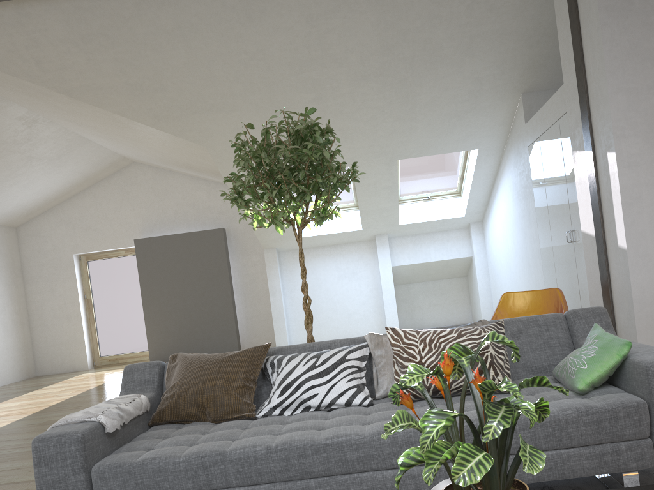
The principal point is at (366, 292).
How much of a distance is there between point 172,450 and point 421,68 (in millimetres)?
4835

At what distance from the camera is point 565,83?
4.59 m

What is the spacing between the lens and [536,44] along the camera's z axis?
5672mm

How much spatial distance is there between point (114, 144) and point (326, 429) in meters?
7.78

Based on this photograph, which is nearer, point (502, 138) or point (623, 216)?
point (623, 216)

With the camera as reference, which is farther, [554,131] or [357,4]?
[554,131]

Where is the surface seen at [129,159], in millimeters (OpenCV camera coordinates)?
(-4253, -2375, 10175)

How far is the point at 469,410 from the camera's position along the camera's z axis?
226 cm

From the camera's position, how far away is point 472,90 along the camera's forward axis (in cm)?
621

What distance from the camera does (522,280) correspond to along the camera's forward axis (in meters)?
7.28

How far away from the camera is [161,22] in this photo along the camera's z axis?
4.93 metres

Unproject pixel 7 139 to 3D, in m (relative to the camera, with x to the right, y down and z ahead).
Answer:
(-4.82, -2.05, 7.61)

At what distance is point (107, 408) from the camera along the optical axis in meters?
2.34

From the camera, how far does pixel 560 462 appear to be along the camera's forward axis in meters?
2.09

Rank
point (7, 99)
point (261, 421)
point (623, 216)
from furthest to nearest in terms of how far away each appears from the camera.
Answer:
point (7, 99) > point (623, 216) > point (261, 421)

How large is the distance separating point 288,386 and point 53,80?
4.57m

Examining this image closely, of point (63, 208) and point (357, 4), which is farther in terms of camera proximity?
point (63, 208)

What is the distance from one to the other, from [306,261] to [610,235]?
6.07 meters

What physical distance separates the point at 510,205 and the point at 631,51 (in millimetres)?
3626

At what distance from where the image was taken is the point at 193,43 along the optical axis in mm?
5192

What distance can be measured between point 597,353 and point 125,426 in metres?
2.04

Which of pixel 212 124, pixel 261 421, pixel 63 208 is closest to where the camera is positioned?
pixel 261 421

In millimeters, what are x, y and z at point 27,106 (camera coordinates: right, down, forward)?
(-4176, -2286, 6994)
